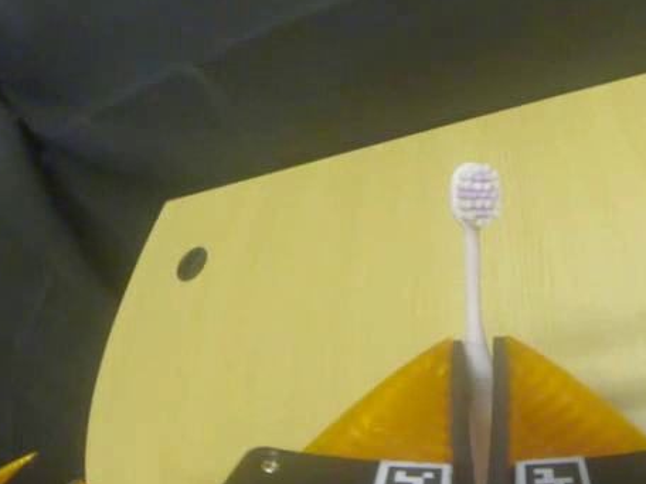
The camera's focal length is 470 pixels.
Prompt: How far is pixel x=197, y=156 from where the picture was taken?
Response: Maybe 66.4 cm.

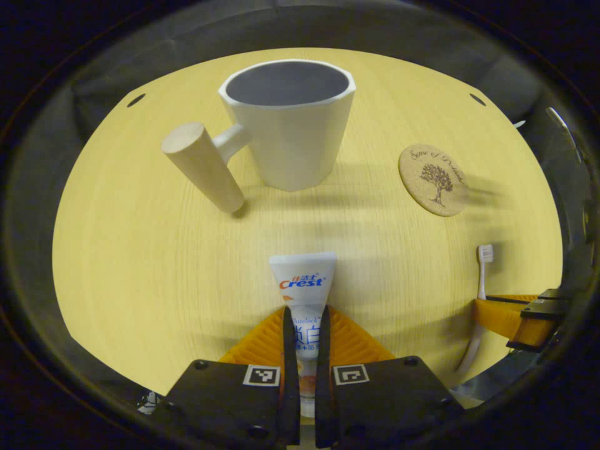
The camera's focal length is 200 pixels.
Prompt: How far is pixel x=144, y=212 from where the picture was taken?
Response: Maybe 18.0 cm.

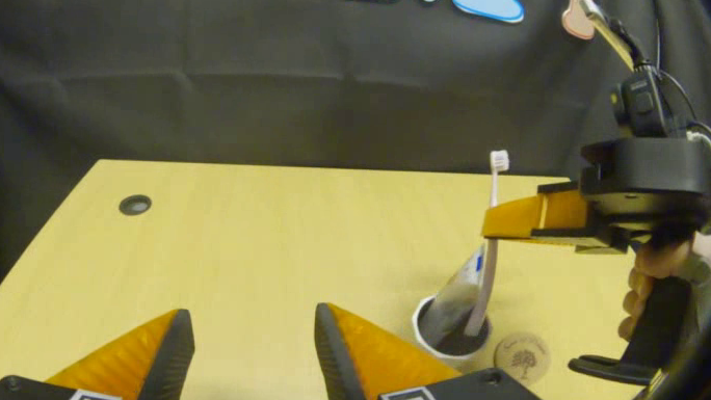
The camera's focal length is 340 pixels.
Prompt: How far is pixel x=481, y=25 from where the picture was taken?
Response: Maybe 62.8 cm.

